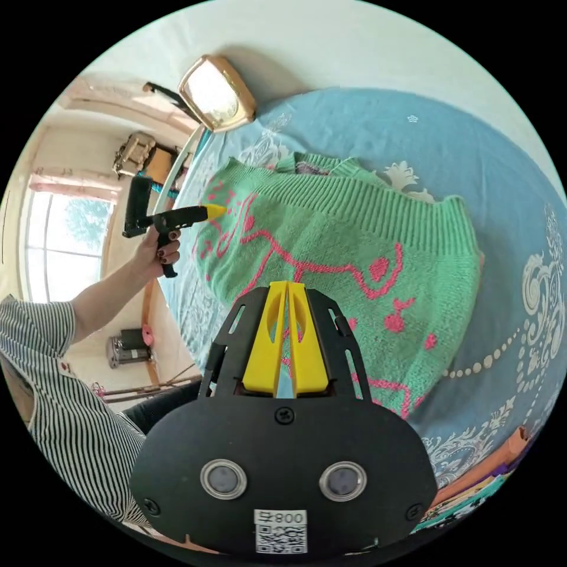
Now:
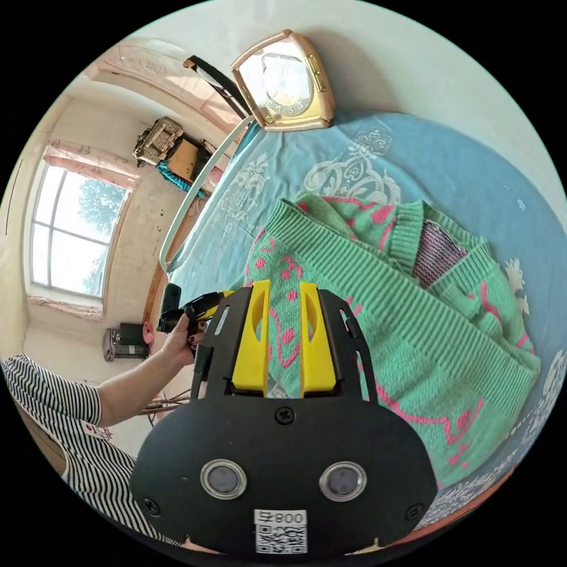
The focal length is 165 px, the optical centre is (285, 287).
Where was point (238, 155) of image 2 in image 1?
[197, 156]
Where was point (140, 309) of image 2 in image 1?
[138, 314]
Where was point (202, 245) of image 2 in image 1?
hidden
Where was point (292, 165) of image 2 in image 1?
[227, 156]
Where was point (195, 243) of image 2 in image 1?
hidden
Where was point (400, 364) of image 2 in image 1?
[273, 265]
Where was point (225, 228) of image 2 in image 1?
hidden
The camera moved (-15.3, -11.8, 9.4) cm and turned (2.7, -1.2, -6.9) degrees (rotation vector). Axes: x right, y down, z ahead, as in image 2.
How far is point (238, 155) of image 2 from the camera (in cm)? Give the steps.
Match in image 1: (197, 156)
Lens distortion: too large to triangulate
Depth by eye ≈ 54.8 cm
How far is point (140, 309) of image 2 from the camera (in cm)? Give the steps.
Match in image 1: (138, 314)
Lens distortion: too large to triangulate
Depth by eye ≈ 262.4 cm
